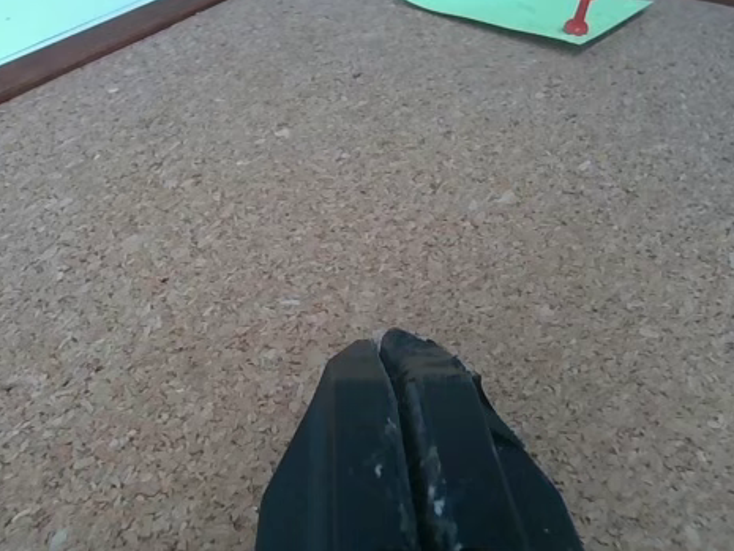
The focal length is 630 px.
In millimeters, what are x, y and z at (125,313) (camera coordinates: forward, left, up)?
(118, 47, -7)

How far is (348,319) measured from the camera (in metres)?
0.12

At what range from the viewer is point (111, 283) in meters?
0.12

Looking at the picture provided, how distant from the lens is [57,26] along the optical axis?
238mm

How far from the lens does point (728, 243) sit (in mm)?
137

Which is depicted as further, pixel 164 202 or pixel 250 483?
pixel 164 202

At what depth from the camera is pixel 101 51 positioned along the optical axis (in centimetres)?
19.9

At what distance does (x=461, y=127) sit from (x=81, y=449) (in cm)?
12.2

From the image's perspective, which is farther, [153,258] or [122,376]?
[153,258]

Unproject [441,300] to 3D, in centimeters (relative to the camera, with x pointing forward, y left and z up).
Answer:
(12.3, -1.5, -0.5)

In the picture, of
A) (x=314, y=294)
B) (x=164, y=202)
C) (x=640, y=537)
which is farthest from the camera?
(x=164, y=202)

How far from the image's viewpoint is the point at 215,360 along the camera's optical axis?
0.362ft

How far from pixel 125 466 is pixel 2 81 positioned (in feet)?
0.48

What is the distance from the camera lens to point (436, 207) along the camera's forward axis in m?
0.14

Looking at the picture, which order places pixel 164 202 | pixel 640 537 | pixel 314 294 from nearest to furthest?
pixel 640 537 → pixel 314 294 → pixel 164 202

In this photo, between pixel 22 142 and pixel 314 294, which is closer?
pixel 314 294

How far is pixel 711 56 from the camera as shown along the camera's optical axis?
0.663 feet

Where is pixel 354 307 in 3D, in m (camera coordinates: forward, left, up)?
(0.121, 0.002, -0.006)

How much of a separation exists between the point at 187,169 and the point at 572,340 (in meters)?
0.10

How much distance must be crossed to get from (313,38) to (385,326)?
0.423ft

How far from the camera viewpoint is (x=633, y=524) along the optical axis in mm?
91

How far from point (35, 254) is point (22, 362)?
30mm
